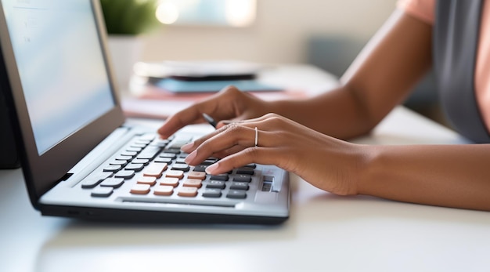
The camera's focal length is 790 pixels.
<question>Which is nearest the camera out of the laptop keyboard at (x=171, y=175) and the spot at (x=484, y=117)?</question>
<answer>The closer one is the laptop keyboard at (x=171, y=175).</answer>
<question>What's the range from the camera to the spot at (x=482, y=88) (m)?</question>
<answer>Its depth is about 0.893 meters.</answer>
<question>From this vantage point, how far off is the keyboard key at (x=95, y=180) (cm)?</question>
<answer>Maybe 66.8 centimeters.</answer>
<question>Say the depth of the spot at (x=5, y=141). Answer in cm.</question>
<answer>The spot at (x=5, y=141) sits about 75.7 centimeters away.</answer>
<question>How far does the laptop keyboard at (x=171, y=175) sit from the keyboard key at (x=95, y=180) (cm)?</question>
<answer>It comes to 6.6 centimeters.</answer>
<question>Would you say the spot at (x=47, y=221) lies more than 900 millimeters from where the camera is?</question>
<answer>no</answer>
